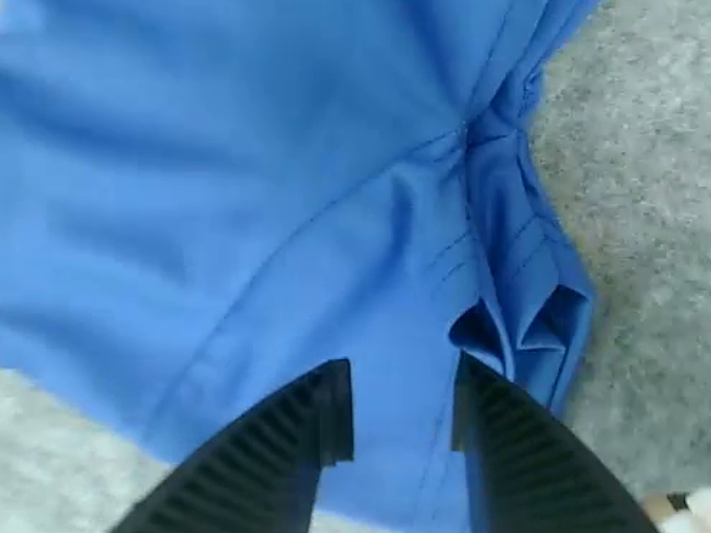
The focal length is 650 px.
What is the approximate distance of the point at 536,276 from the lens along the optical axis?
0.17m

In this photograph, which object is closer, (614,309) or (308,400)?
(308,400)

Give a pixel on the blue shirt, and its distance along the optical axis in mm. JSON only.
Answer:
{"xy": [220, 138], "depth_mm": 197}

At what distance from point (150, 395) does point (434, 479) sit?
9.6cm

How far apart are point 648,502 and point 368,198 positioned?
0.12m

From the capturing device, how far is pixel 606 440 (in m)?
0.19

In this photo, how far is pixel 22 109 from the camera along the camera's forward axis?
0.20 meters

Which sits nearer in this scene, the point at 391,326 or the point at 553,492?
the point at 553,492

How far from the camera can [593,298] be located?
17.7cm

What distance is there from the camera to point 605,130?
0.584 ft

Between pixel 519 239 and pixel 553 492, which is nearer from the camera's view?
pixel 553 492

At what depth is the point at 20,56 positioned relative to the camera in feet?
0.66

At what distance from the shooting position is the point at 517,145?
0.18 m

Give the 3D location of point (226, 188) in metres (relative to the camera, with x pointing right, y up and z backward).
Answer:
(-0.039, 0.024, -0.199)

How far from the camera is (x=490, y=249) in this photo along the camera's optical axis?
183 mm

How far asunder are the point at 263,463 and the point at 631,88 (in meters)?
0.14

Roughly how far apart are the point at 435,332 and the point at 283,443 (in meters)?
0.10

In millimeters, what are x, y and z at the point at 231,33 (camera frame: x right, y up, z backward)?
(-36, 68, -191)
